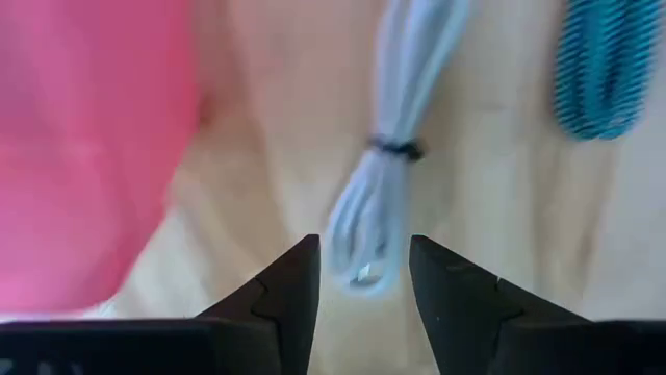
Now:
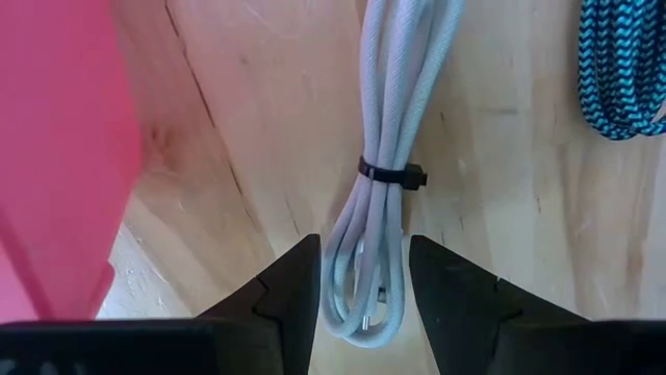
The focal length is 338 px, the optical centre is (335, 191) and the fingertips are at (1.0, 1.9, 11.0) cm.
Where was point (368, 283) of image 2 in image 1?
[367, 240]
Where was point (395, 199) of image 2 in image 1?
[400, 170]
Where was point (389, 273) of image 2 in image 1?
[389, 233]
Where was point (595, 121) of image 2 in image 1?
[566, 121]
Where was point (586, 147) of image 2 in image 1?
[557, 144]
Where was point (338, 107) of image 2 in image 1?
[355, 89]
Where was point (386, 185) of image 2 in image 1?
[394, 154]
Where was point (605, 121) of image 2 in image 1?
[572, 123]
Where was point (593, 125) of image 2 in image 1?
[565, 125]
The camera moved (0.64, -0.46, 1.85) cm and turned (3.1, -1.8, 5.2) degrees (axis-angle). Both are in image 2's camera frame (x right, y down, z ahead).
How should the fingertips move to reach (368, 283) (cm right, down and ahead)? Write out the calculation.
In image 1: (367, 240)
Lens distortion: small
Corrected for the turn = (367, 240) rotated by (-3.1, 1.8, -5.2) degrees = (383, 255)
Disparity in y = 255 - 283 = -28 px
Pixels from centre = 255 - 191 = 64 px
Depth = (focal length * move down - pixels from centre * move ahead) / disparity = (338 * (-0.46) - 64 * 1.85) / (-28) = (-155.48 - 118.4) / (-28) = -273.88 / (-28) = 9.8 cm
Right of the camera = (x - centre x) * depth / focal length = (368 - 335) * 9.8 / 338 = 1.0 cm
Down from the camera = (y - centre y) * depth / focal length = (283 - 191) * 9.8 / 338 = 2.7 cm
Offset = (right, down, depth) - fingertips = (1.0, 2.7, 9.8) - (1.0, 1.9, 11.0) = (0.0, 0.8, -1.2) cm
Between the fingers? yes
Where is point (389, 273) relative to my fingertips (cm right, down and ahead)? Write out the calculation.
In image 1: (389, 233)
Lens distortion: small
Corrected for the turn = (389, 233) rotated by (-3.1, 1.8, -5.2) degrees = (405, 246)
Disparity in y = 246 - 273 = -27 px
Pixels from centre = 246 - 191 = 55 px
Depth = (focal length * move down - pixels from centre * move ahead) / disparity = (338 * (-0.46) - 55 * 1.85) / (-27) = (-155.48 - 101.75) / (-27) = -257.23 / (-27) = 9.5 cm
Right of the camera = (x - centre x) * depth / focal length = (389 - 335) * 9.5 / 338 = 1.5 cm
Down from the camera = (y - centre y) * depth / focal length = (273 - 191) * 9.5 / 338 = 2.3 cm
Offset = (right, down, depth) - fingertips = (1.5, 2.3, 9.5) - (1.0, 1.9, 11.0) = (0.5, 0.4, -1.5) cm
Between the fingers? yes
